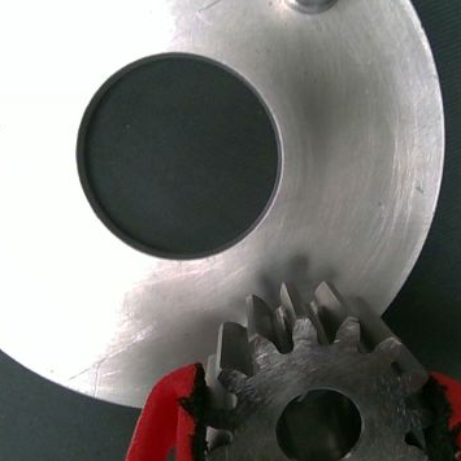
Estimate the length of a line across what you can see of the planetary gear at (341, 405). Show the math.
Physical span ≈ 3.5 cm
Opposite edges: (216, 408), (417, 404)
Span in pixels = √((417 - 216)² + (408 - 404)²) = 201 px
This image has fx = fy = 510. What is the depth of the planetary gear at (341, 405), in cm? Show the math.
Depth = focal length × physical span / span in pixels = 510 × 3.5 / 201 = 8.9 cm
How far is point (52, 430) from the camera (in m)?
0.142
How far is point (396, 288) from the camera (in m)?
0.133
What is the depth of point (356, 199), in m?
0.127
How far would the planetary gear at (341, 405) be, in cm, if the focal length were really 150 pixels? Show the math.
Depth = focal length × physical span / span in pixels = 150 × 3.5 / 201 = 2.6 cm
